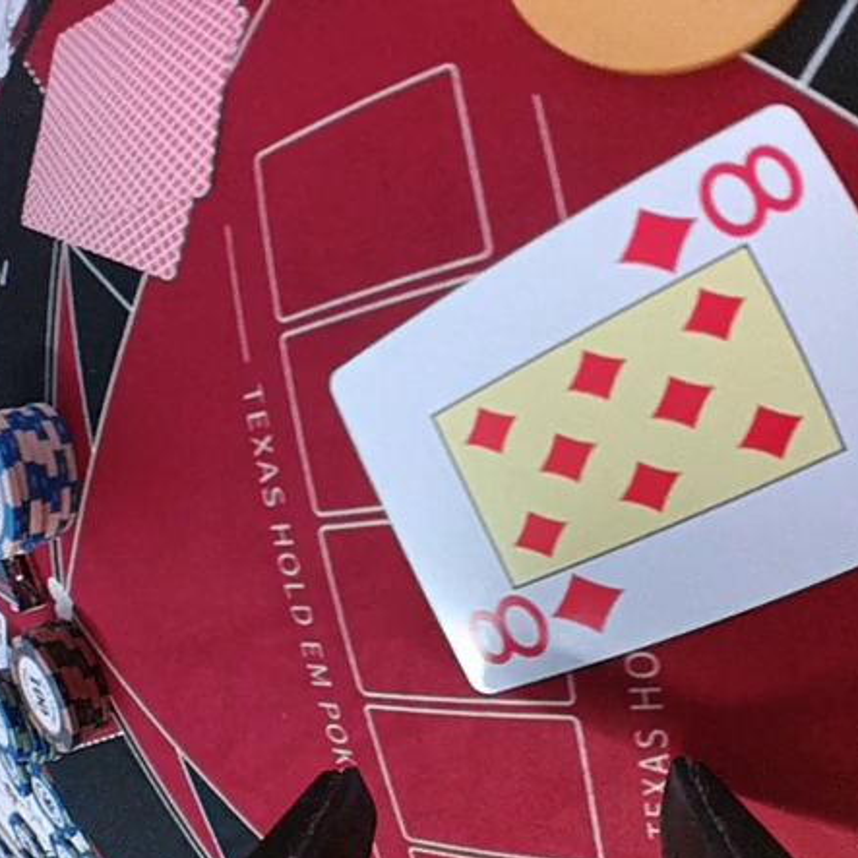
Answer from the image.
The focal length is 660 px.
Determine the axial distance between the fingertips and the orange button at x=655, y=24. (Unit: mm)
35 mm

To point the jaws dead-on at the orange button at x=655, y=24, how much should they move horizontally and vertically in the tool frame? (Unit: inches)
Right: 0.8 in and up: 4.3 in

